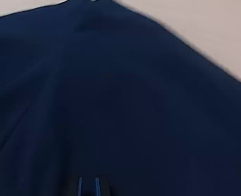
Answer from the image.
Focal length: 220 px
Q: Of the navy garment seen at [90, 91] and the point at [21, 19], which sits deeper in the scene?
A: the point at [21, 19]
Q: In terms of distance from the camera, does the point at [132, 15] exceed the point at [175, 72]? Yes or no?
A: yes
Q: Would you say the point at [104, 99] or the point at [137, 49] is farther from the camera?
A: the point at [137, 49]
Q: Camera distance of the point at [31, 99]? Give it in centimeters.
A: ~16.8cm
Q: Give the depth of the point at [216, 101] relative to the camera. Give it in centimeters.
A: ~17.9cm
